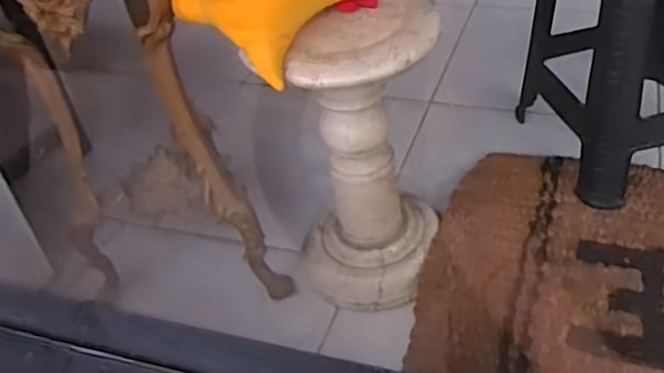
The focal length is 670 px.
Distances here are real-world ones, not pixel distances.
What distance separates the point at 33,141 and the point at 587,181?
119.0 cm

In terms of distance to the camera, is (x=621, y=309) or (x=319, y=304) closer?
(x=621, y=309)

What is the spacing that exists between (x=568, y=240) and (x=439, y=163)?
30.9 centimetres

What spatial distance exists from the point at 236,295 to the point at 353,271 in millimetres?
278

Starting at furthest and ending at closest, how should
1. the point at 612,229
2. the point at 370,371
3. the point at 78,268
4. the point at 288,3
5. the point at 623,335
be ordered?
the point at 78,268 → the point at 612,229 → the point at 623,335 → the point at 288,3 → the point at 370,371

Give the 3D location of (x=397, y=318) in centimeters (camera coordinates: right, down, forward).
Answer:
(10.8, 20.2, 107.5)

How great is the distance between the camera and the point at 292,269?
47.97 inches

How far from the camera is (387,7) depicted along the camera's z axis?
0.923 m

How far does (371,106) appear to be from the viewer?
3.198 ft

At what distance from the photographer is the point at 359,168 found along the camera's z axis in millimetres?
1036

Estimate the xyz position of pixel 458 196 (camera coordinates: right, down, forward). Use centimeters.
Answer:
(23.7, 1.5, 122.0)

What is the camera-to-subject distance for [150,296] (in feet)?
4.295

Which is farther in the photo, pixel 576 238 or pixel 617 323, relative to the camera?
pixel 576 238

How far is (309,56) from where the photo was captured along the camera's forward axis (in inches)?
33.43

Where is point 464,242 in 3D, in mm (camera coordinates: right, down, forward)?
(228, 92, 1132)

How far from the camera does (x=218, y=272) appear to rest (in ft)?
4.292

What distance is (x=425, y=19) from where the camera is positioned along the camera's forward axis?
0.907 metres

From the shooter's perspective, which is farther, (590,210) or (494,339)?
(590,210)

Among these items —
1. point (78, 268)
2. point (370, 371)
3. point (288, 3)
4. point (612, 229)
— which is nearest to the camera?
point (370, 371)

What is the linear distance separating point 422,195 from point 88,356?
0.693 m

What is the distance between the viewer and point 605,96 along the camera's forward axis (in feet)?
3.520

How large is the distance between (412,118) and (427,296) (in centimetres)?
52.3

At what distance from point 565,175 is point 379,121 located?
45.2 centimetres
